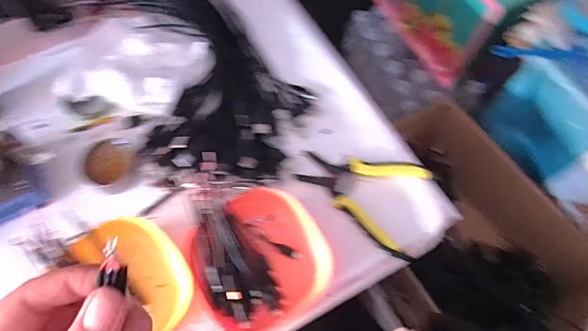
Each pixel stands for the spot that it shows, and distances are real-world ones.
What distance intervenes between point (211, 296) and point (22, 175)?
260 mm

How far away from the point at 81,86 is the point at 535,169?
0.722 metres

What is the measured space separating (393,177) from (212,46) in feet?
1.029

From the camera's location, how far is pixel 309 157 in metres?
0.479

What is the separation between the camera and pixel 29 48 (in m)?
0.535

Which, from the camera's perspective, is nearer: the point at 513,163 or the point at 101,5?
the point at 101,5

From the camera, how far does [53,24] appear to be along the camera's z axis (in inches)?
21.42

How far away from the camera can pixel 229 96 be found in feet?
1.666

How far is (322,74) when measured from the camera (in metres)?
0.528

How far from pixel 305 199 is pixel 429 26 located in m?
0.595

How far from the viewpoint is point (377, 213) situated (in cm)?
45.5

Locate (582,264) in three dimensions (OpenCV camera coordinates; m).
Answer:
(0.483, 0.165, 0.632)

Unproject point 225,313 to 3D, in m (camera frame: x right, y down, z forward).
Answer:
(-0.069, 0.147, 0.377)

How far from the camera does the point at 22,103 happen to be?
50.5 centimetres

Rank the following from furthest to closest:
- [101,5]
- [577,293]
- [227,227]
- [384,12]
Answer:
1. [384,12]
2. [577,293]
3. [101,5]
4. [227,227]

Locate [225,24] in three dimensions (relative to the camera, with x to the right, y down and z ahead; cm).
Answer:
(-10.2, -20.9, 56.2)

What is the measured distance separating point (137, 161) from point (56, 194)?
9.9cm

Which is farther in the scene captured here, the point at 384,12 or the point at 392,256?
the point at 384,12

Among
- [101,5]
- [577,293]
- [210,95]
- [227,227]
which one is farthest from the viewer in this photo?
[577,293]

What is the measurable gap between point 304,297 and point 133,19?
0.467 meters

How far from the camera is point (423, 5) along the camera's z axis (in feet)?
2.720

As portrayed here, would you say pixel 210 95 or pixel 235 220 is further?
pixel 210 95

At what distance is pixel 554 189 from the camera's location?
622 mm
